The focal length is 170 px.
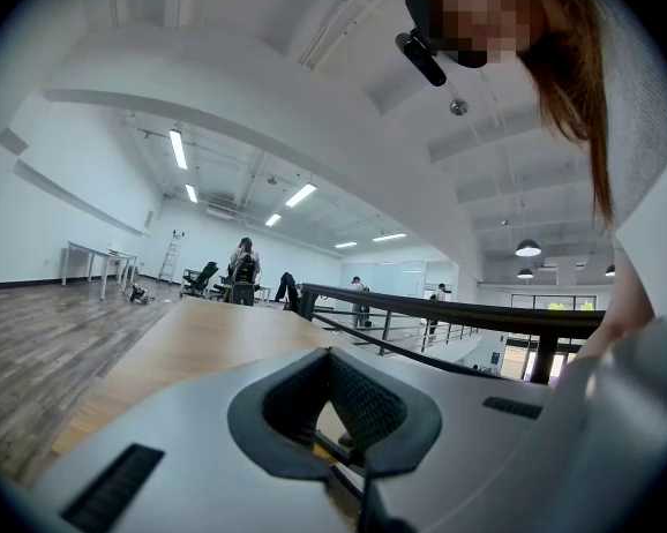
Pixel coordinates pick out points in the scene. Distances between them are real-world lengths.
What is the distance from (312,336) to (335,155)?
1858 millimetres

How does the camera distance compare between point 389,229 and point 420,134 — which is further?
point 389,229

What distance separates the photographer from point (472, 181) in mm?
3355

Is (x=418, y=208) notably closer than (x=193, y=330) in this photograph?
No

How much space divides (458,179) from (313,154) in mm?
3851

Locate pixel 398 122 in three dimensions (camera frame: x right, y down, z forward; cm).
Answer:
(114.4, -248.4, 241.1)

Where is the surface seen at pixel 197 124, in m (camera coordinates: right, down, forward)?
(-1.273, -1.352, 1.099)

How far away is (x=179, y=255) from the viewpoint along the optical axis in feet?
15.525

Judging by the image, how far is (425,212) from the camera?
2895 millimetres

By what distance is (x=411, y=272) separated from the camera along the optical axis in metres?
5.634

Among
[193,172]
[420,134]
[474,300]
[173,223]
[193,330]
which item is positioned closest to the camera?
[193,330]

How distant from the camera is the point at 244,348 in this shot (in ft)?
1.640

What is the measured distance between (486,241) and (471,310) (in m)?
7.178

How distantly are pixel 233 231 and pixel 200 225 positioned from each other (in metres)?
1.218

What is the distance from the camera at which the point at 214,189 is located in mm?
4786

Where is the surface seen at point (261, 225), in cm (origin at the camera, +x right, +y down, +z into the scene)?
(-266.7, -152.2, 607.0)

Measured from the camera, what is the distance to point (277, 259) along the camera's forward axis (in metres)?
6.320

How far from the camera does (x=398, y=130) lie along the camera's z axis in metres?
2.425

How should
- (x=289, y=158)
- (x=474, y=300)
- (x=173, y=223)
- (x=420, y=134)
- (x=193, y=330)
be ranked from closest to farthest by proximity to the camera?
1. (x=193, y=330)
2. (x=289, y=158)
3. (x=420, y=134)
4. (x=173, y=223)
5. (x=474, y=300)

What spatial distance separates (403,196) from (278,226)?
4.907 meters

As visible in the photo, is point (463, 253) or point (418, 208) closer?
point (418, 208)

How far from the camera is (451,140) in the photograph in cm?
250.8

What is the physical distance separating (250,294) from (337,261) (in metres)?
4.846
